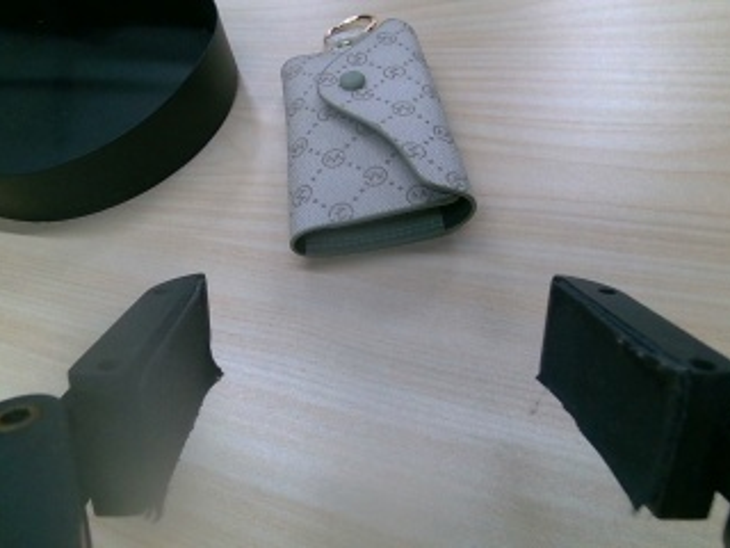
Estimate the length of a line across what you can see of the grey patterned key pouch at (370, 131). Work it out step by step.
Physical size: about 5.9 cm
Opposite edges: (288, 148), (442, 118)
Size in pixels = sqrt((442 - 288)^2 + (148 - 118)^2) = 157 px
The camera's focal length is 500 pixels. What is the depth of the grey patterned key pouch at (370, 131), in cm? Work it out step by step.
Distance from the camera = focal length * physical size / size in pixels = 500 * 5.9 / 157 = 18.8 cm
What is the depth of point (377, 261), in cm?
17.9
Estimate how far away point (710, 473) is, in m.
0.069
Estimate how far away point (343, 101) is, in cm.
18.7
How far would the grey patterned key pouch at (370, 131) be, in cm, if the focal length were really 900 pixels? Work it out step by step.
Distance from the camera = focal length * physical size / size in pixels = 900 * 5.9 / 157 = 33.8 cm
